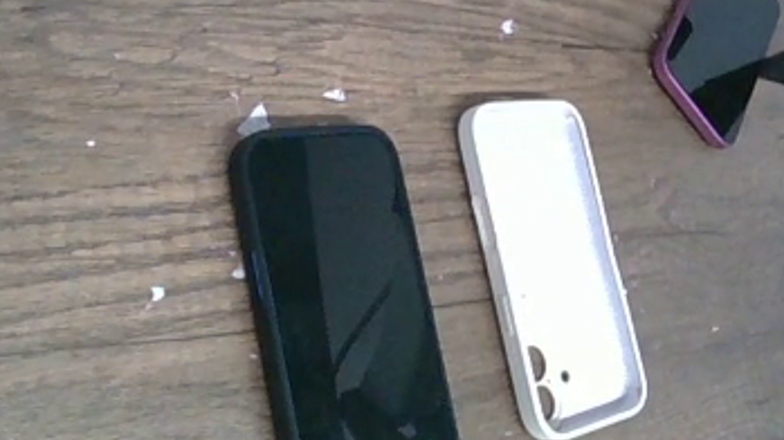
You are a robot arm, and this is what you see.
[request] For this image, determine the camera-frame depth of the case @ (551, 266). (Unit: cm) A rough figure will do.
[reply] 41 cm
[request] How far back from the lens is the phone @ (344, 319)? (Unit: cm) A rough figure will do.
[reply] 33 cm
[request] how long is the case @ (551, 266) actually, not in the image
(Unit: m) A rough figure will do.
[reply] 0.15 m
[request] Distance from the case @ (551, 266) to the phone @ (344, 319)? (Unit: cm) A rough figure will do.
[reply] 13 cm
